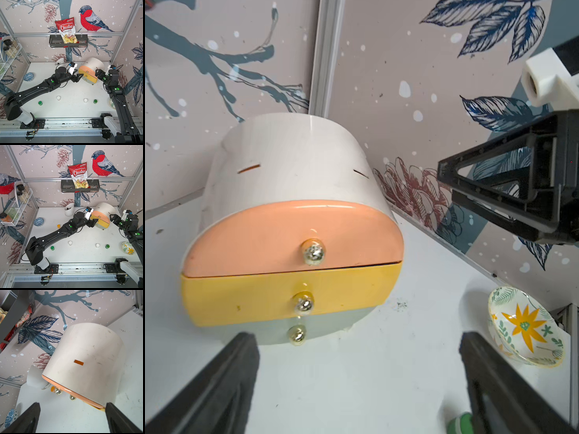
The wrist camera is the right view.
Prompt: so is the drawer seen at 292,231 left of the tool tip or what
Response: yes

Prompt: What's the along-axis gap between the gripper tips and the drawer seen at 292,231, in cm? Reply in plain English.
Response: The forward offset of the drawer seen at 292,231 from the gripper's fingertips along the gripper's axis is 14 cm.

